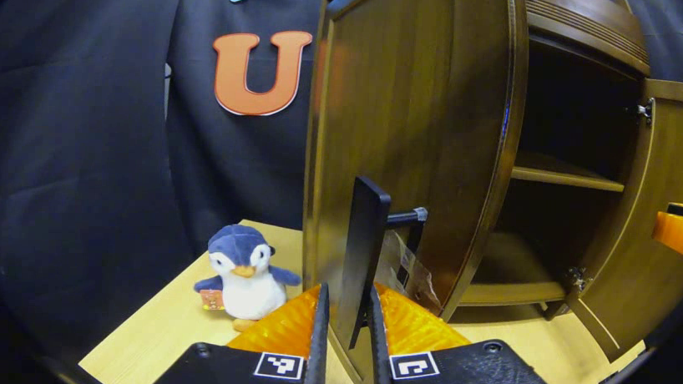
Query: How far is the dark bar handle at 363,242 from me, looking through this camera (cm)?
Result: 12.0
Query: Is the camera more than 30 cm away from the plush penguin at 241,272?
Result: Yes.
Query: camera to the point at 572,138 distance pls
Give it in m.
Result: 0.424
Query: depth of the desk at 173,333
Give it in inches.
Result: 13.5
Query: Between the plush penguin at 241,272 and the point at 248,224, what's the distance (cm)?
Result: 48.4
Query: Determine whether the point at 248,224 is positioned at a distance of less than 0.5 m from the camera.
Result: No.
